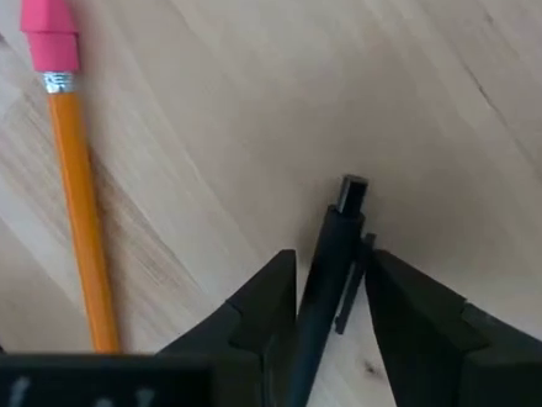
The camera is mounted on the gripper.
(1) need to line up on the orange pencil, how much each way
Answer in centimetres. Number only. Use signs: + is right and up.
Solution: -7.6, 6.3
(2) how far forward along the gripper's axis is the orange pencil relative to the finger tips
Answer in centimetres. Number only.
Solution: 1.7
